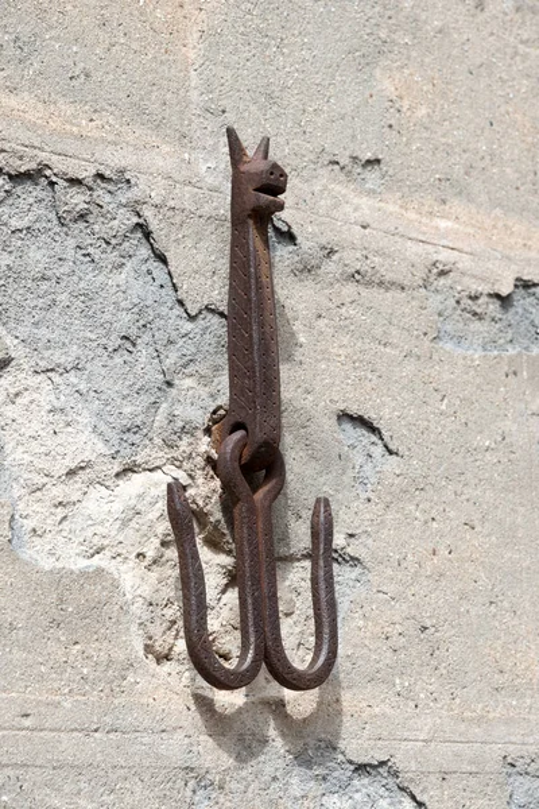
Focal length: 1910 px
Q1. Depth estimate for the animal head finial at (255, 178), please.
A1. About 967 millimetres.

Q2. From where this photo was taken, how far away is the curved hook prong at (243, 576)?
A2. About 936 millimetres.

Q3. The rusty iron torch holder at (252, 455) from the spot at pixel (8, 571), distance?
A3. About 136 millimetres.

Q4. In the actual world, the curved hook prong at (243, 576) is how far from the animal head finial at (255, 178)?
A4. About 201 millimetres.

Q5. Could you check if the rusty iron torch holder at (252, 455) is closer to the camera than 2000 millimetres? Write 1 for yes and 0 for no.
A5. 1

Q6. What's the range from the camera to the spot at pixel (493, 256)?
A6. About 1096 millimetres.

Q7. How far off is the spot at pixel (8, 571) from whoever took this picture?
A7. About 898 millimetres.

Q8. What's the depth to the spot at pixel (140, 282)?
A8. About 964 millimetres.

